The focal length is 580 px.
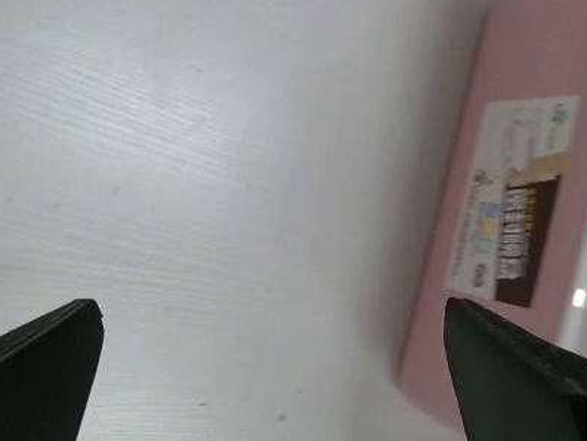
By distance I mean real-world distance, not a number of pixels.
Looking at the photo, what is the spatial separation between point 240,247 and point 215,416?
117mm

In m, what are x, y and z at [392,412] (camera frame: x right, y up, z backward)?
(0.086, -0.166, -0.493)

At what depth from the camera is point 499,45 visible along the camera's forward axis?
46.8cm

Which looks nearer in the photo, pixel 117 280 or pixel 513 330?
pixel 513 330

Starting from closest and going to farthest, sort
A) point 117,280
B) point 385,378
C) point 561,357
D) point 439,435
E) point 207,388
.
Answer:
point 561,357 → point 117,280 → point 207,388 → point 385,378 → point 439,435

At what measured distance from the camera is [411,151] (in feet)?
1.522

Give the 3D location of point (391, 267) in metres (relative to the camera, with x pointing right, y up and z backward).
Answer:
(0.079, -0.038, -0.466)

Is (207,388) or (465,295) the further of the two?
(465,295)

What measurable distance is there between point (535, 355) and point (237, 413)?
1.081 ft

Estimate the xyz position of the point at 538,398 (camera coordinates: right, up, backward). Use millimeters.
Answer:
(40, -29, -93)

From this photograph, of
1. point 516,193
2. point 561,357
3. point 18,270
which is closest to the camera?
point 561,357

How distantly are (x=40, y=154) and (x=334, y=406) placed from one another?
0.943 ft

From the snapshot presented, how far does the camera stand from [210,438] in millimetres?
389

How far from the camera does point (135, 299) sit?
34.3 centimetres

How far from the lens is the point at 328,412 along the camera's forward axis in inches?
17.68

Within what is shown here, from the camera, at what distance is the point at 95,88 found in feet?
1.037

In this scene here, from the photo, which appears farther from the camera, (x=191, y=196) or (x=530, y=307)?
(x=530, y=307)

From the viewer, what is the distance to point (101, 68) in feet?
1.040

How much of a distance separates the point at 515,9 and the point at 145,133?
0.313m

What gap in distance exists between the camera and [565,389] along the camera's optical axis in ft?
0.277

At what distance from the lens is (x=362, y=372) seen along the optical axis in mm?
465

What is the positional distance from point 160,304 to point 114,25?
16.2cm

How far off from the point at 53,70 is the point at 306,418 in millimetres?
298
